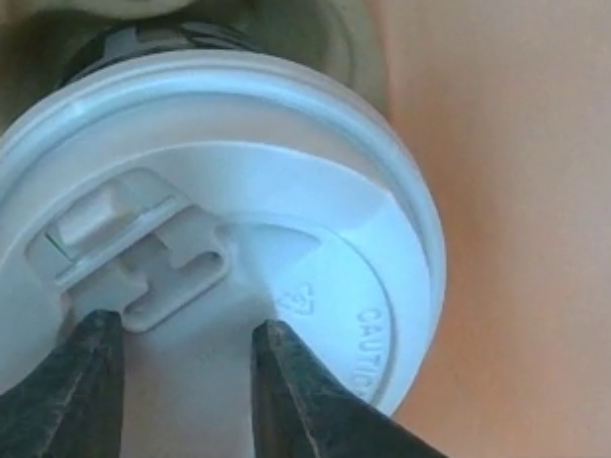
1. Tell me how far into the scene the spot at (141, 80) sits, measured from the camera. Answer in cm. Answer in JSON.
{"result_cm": 15.9}
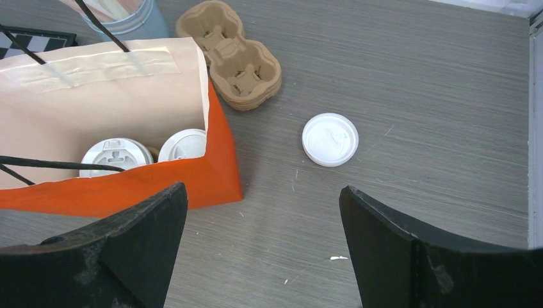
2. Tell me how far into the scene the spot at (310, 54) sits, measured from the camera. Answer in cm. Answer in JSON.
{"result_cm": 54.7}
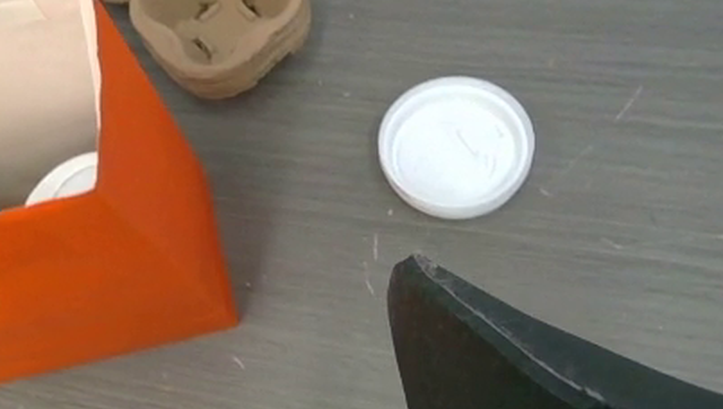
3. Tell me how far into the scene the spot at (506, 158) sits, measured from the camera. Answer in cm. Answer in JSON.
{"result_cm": 50.6}
